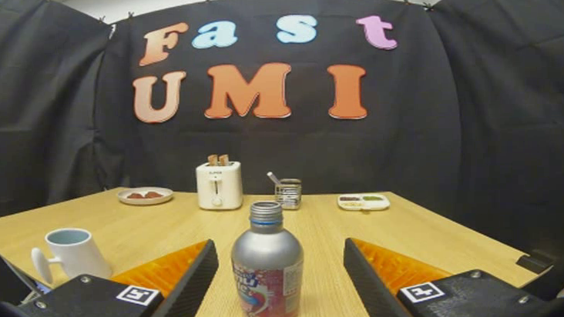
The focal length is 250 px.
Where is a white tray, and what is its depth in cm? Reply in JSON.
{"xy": [364, 201], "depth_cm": 69.5}
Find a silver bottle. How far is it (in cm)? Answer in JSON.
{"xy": [266, 264], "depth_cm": 20.3}
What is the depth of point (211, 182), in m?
0.725
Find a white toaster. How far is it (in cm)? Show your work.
Pixel: (218, 185)
Edges: (196, 188), (241, 184)
Apparent size = sqrt((241 - 196)^2 + (188 - 184)^2) = 45 px
Actual size ≈ 14.2 cm
Distance = focal length * actual size / apparent size = 250 * 14.2 / 45 = 78.9 cm
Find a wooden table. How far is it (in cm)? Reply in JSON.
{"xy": [451, 238], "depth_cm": 38.4}
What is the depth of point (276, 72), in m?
0.977
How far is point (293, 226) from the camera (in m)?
0.573
